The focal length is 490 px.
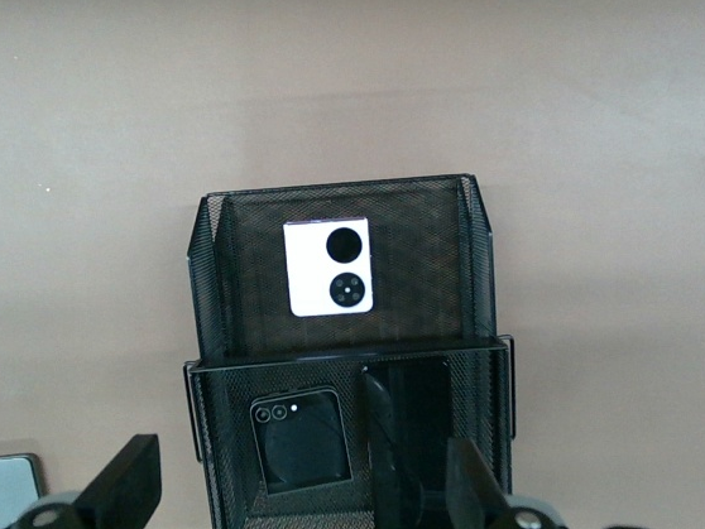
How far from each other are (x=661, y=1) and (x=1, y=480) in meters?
0.865

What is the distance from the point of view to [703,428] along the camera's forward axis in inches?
21.37

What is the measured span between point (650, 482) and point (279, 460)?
1.422 feet

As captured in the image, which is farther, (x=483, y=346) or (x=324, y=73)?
(x=324, y=73)

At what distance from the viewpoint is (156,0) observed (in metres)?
0.480

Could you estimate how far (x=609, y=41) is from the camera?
0.489 metres

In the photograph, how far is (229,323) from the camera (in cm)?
49.7

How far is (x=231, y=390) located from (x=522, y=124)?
37.9cm

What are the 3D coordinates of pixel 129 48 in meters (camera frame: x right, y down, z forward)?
(-0.224, -0.217, 0.486)

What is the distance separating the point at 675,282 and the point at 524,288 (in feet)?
0.521

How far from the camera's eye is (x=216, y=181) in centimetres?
50.4

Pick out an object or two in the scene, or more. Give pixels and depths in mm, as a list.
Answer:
- small black phone (301, 441): 396 mm

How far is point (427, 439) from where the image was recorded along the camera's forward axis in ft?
1.303

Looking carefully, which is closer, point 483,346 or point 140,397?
point 483,346

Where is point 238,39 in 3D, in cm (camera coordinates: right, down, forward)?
(-11.4, -22.4, 48.6)

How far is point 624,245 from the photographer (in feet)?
1.691

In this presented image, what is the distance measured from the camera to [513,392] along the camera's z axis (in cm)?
39.7
